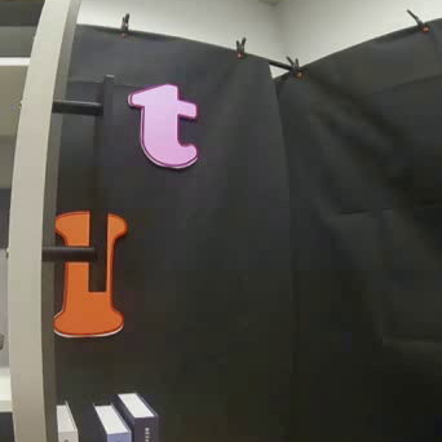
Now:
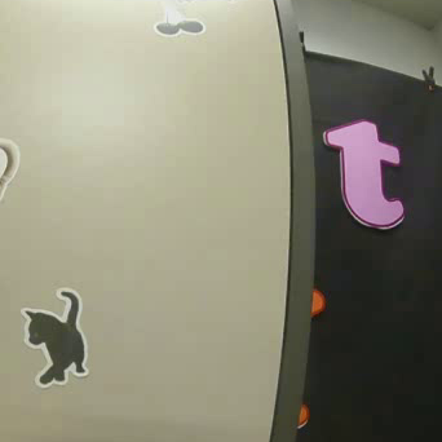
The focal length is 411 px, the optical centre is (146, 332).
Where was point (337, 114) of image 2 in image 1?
[143, 80]
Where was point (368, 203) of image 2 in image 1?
[164, 148]
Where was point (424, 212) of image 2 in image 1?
[216, 154]
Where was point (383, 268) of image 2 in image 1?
[178, 199]
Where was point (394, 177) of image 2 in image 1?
[190, 127]
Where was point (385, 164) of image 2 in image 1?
[182, 118]
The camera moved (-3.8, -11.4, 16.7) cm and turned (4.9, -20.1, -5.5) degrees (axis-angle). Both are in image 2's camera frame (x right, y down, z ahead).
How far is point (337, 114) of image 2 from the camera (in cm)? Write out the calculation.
Same point in image 1: (143, 80)
Lens distortion: too large to triangulate
Depth: about 69.8 cm
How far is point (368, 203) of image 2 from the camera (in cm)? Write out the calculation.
Same point in image 1: (164, 148)
Lens distortion: too large to triangulate
Depth: about 70.1 cm
